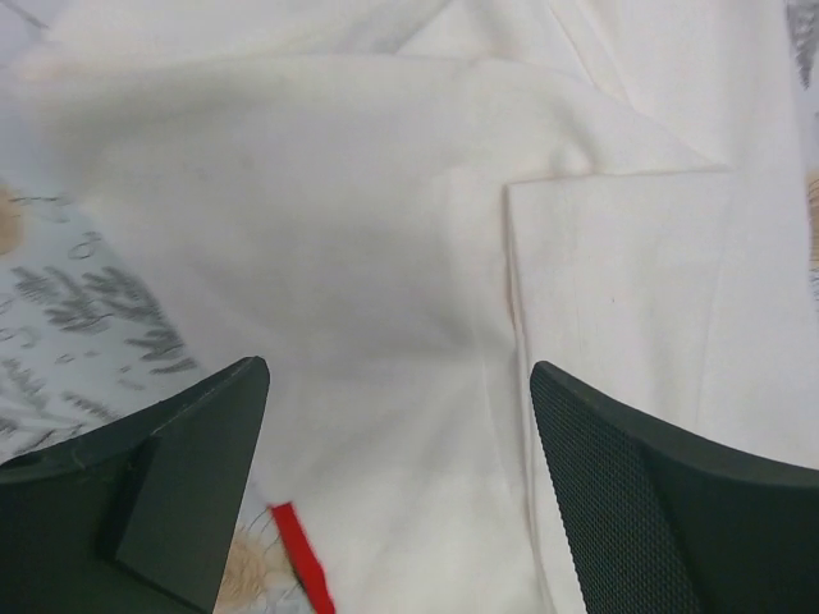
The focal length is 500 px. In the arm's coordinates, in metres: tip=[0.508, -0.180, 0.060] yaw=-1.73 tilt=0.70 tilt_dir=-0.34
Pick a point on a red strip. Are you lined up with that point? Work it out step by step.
Red strip: at (305, 563)
Going straight down, the gripper lands at: (379, 337)
Offset right in the image ≈ -0.031 m
Offset up in the image ≈ -0.096 m
Image right, in the arm's axes = (cos(yaw), sin(yaw)) = (cos(-1.73), sin(-1.73)) = (-0.159, -0.987)
Image up, in the arm's axes = (-sin(yaw), cos(yaw)) = (0.987, -0.159)
Move = offset right * image right + offset up * image up = -0.031 * (-0.159, -0.987) + (-0.096) * (0.987, -0.159) = (-0.090, 0.046) m
Goal = tip + move = (0.508, -0.180) + (-0.090, 0.046) = (0.418, -0.134) m
Length of the move = sqrt((-0.090)^2 + 0.046^2) = 0.101 m
Lined up (within 0.02 m)? 0.101 >= 0.02, so no
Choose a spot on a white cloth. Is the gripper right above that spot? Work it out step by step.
White cloth: at (413, 201)
Going straight down, the gripper lands at: (379, 337)
Offset right in the image ≈ 0.013 m
Offset up in the image ≈ 0.051 m
Image right, in the arm's axes = (cos(yaw), sin(yaw)) = (cos(-1.73), sin(-1.73)) = (-0.159, -0.987)
Image up, in the arm's axes = (-sin(yaw), cos(yaw)) = (0.987, -0.159)
Move = offset right * image right + offset up * image up = 0.013 * (-0.159, -0.987) + 0.051 * (0.987, -0.159) = (0.048, -0.021) m
Goal = tip + move = (0.508, -0.180) + (0.048, -0.021) = (0.556, -0.201) m
Length of the move = sqrt(0.048^2 + (-0.021)^2) = 0.052 m
Lined up (within 0.02 m)? 0.052 >= 0.02, so no
